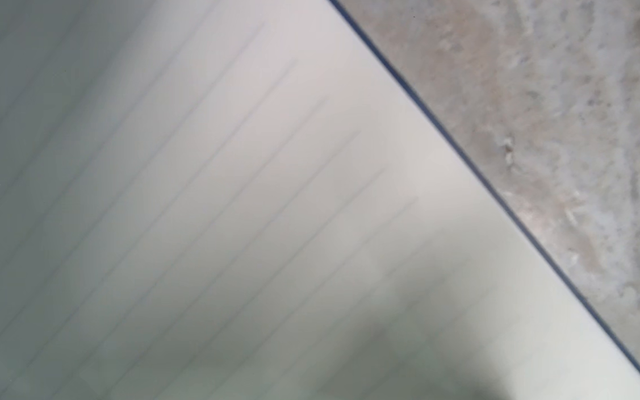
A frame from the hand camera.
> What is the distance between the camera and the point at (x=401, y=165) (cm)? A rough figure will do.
9 centimetres
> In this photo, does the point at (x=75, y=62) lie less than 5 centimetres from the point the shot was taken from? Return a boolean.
false
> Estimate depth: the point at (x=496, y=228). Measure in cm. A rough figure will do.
9 centimetres
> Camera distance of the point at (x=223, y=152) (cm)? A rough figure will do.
9 centimetres
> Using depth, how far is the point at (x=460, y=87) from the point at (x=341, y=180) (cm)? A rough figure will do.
3 centimetres
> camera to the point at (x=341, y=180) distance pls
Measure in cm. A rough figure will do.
9 centimetres
